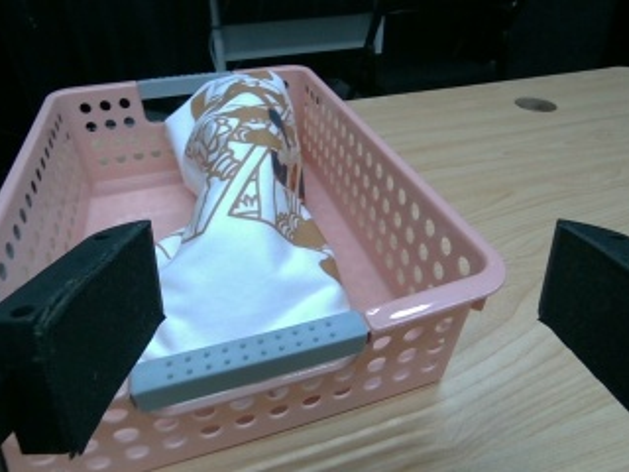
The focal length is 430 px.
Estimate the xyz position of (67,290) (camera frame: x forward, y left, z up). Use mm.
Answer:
(67, 39, -9)

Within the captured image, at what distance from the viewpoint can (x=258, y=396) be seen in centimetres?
17.5

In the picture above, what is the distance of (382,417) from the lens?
208mm

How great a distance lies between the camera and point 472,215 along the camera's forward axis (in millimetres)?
341

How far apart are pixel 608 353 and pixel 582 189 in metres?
0.35

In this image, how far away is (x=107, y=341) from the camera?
0.08 meters

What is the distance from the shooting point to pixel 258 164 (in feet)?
0.79

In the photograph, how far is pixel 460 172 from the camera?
0.40 metres

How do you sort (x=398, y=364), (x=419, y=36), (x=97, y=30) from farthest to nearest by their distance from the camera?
1. (x=419, y=36)
2. (x=97, y=30)
3. (x=398, y=364)

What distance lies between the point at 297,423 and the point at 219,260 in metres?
0.09

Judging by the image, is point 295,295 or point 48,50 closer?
point 295,295

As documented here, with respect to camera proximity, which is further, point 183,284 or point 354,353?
point 183,284

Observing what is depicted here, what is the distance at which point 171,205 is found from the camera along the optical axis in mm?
353

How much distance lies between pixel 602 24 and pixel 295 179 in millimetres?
1398

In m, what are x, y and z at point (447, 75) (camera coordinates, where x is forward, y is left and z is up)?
(1.202, -0.376, 0.453)

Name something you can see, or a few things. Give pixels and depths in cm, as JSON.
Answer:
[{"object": "patterned cloth", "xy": [244, 227], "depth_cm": 21.8}, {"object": "pink basket", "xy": [431, 295], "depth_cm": 15.9}]

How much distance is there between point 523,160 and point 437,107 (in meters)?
0.15

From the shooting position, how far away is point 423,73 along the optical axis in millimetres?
1223
